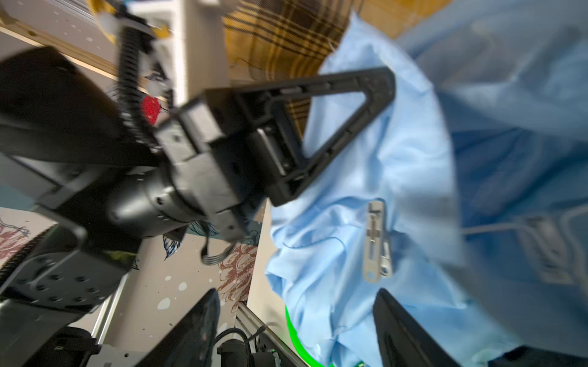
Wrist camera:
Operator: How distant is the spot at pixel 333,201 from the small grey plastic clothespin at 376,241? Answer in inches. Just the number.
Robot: 1.6
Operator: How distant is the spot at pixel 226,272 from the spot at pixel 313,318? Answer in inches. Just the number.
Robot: 25.0
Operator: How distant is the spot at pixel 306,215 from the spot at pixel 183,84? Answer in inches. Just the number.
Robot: 4.6
